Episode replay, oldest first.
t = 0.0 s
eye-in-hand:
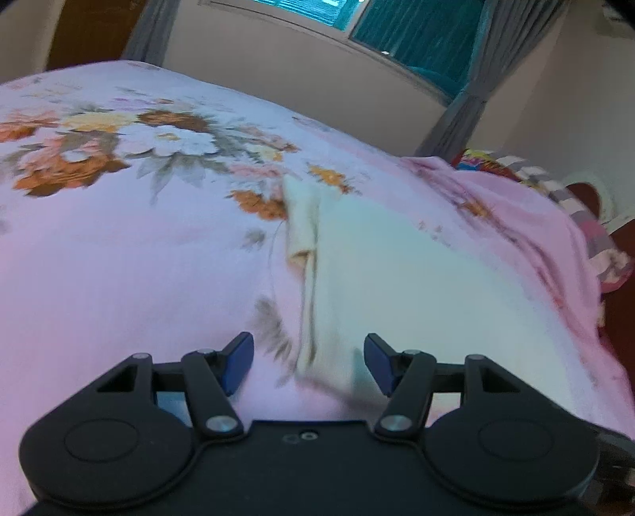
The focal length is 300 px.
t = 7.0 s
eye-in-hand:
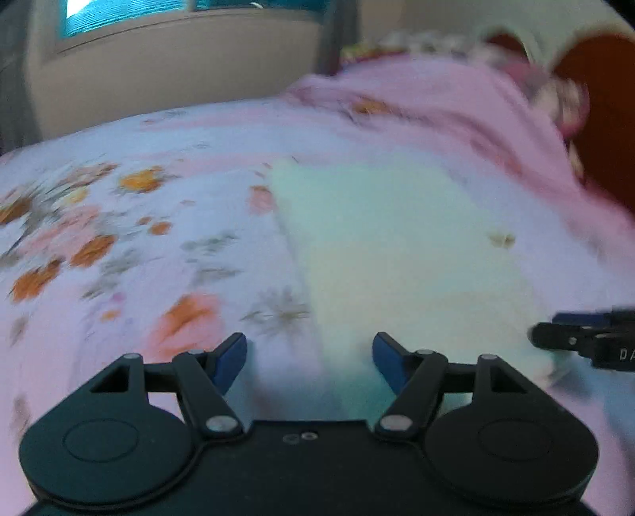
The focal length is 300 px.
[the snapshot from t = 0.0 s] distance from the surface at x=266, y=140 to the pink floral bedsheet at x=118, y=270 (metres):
0.37
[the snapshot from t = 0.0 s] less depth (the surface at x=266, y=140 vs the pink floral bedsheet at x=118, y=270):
pink floral bedsheet at x=118, y=270
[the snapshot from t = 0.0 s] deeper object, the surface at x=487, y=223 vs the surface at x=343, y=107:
surface at x=343, y=107
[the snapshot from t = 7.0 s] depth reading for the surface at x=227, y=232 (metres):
0.24
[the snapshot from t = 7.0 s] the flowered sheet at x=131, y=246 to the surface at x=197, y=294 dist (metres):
0.09
